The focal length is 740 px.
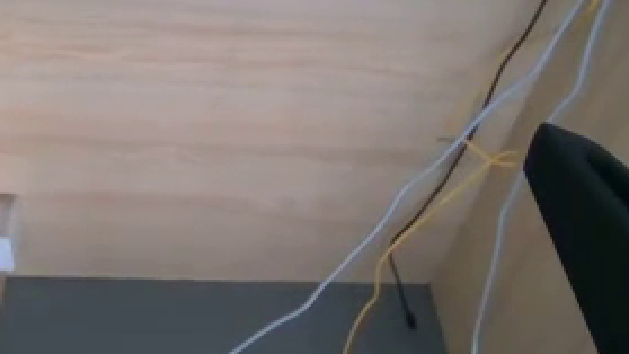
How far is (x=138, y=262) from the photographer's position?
4.045 feet

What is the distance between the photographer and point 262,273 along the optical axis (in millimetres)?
1300

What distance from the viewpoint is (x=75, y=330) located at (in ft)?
3.886

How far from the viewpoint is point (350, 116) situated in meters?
1.067

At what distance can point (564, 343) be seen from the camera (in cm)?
100.6

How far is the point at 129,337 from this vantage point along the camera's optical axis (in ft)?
3.931

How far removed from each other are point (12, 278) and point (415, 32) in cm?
74.8

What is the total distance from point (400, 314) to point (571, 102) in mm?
488

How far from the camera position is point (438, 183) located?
1.189 meters

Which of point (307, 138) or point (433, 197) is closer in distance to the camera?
point (307, 138)

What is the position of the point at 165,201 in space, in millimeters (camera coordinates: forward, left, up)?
(1138, 222, -41)

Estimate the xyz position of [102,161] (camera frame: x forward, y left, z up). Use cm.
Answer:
(105.7, 29.7, 1.9)

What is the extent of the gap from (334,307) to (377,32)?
20.55 inches

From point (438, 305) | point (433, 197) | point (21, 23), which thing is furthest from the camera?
point (438, 305)

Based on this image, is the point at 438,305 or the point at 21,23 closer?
the point at 21,23

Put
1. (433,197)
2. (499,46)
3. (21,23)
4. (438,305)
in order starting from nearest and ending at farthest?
(21,23), (499,46), (433,197), (438,305)

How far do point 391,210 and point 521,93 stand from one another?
26.8 cm

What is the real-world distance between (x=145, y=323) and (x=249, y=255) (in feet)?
0.659

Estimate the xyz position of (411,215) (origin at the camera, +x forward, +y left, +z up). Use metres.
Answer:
(1.232, -0.148, -0.064)

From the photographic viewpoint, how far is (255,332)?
1.249 meters

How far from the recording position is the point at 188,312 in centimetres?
124.8

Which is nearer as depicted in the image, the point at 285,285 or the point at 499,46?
the point at 499,46

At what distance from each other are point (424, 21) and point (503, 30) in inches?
4.01
